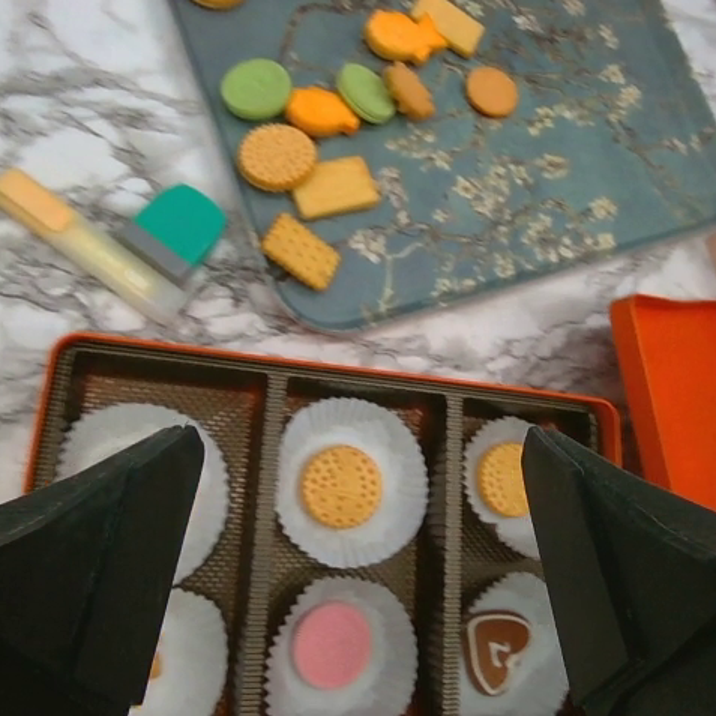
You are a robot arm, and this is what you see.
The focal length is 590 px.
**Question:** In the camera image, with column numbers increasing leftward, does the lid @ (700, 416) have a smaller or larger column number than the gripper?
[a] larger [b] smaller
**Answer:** [b]

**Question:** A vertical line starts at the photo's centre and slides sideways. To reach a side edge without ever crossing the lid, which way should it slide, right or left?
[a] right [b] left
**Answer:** [b]

